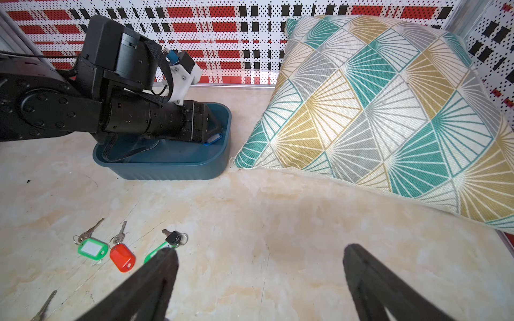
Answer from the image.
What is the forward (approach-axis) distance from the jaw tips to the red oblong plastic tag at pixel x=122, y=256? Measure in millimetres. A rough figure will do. Around 119 mm.
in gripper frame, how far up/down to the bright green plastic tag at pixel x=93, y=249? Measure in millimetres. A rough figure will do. Down 161 mm.
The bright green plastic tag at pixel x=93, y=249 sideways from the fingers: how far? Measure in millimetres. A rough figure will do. Left 265 mm.
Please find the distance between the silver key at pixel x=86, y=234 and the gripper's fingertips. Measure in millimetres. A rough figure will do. Around 364 mm.
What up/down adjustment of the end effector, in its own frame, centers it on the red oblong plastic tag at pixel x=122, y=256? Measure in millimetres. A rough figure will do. Down 162 mm.
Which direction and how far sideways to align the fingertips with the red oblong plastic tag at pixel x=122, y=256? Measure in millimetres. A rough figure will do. Left 212 mm.
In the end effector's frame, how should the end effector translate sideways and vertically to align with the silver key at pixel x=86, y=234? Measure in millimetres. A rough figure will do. Left 292 mm and down 155 mm.
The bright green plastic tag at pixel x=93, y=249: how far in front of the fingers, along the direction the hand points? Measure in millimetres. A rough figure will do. Around 131 mm.
